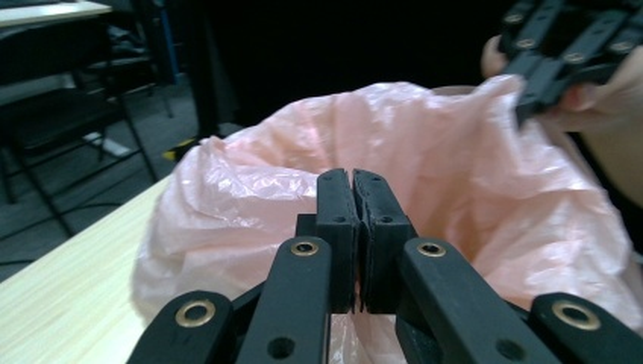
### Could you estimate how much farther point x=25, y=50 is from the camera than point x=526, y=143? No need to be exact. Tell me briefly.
My estimate is 850 millimetres.

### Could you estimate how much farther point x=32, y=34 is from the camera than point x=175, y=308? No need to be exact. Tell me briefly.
My estimate is 937 millimetres.

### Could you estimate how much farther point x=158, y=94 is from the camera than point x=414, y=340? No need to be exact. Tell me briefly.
My estimate is 2412 millimetres.

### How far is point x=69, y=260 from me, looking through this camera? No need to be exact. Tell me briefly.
I'd estimate 485 millimetres.

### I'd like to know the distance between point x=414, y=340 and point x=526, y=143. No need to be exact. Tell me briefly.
Around 136 millimetres.

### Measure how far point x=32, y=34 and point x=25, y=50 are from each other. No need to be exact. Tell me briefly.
62 millimetres or so.

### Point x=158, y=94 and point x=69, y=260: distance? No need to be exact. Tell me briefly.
Just about 2311 millimetres.

